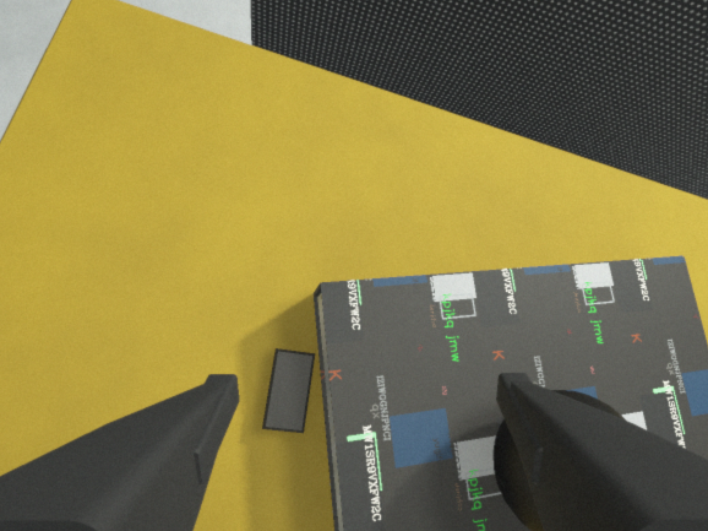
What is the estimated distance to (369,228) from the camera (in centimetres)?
25.0

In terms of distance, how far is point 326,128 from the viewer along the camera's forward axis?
0.846ft

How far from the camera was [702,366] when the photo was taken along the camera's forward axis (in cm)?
23.5

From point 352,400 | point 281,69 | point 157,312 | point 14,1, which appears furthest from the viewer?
point 14,1

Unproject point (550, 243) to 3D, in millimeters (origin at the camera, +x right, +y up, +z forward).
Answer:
(116, 13, 270)

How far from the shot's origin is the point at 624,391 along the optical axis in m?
0.224

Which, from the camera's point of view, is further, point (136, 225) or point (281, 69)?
point (281, 69)

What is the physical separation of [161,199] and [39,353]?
87 millimetres

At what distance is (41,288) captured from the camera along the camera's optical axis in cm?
21.3

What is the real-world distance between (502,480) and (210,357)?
0.137 meters

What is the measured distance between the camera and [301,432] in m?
0.212

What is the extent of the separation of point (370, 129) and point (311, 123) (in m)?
0.034

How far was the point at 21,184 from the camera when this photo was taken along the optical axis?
22.1 centimetres

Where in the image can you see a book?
[448, 367]

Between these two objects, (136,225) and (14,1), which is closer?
(136,225)

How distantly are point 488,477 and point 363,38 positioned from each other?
659 millimetres

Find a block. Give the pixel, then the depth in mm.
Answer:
[288,391], 214 mm

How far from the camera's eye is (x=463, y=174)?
268 mm

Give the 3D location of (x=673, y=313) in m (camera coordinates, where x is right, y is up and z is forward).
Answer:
(0.167, -0.025, 0.239)
